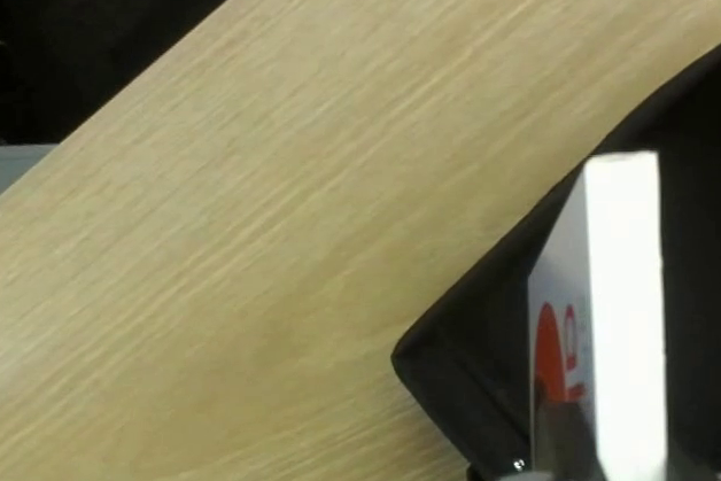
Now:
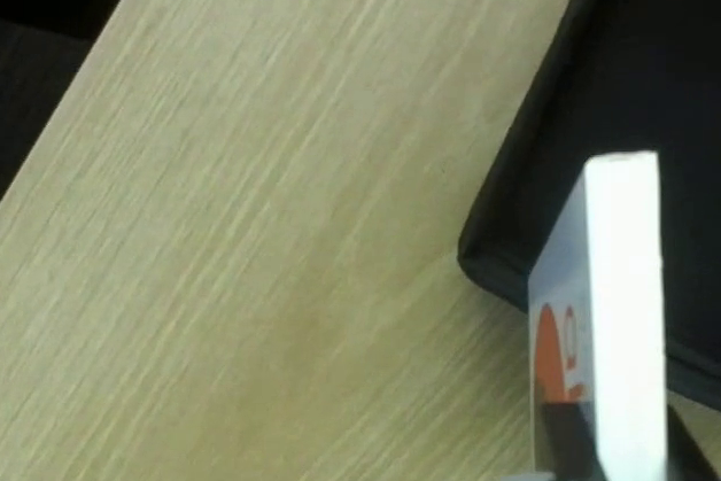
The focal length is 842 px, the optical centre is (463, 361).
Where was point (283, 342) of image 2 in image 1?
[257, 339]
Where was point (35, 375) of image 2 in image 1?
[51, 287]
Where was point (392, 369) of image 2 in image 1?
[338, 395]
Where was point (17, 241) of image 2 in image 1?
[71, 175]
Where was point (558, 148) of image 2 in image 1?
[532, 274]
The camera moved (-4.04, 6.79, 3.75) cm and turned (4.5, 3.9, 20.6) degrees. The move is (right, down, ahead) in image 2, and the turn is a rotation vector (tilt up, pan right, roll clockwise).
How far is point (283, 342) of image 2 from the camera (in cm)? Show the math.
Match in image 1: (257, 339)
Lens distortion: small
With the camera's turn undone = (257, 339) rotated by (-4.5, -3.9, -20.6) degrees = (213, 490)
Parallax in y = 490 - 342 = 148 px
Pixels from centre = 490 - 361 = 129 px
Depth = (focal length * move down - pixels from centre * move ahead) / parallax = (842 * 6.79 - 129 * 3.75) / 148 = (5717.18 - 483.75) / 148 = 5233.43 / 148 = 35.4 cm
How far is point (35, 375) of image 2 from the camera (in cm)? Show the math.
Match in image 1: (51, 287)
Lens distortion: small
With the camera's turn undone = (51, 287) rotated by (-4.5, -3.9, -20.6) degrees = (-11, 516)
Parallax in y = 516 - 375 = 141 px
Pixels from centre = 516 - 361 = 155 px
Depth = (focal length * move down - pixels from centre * move ahead) / parallax = (842 * 6.79 - 155 * 3.75) / 141 = (5717.18 - 581.25) / 141 = 5135.93 / 141 = 36.4 cm
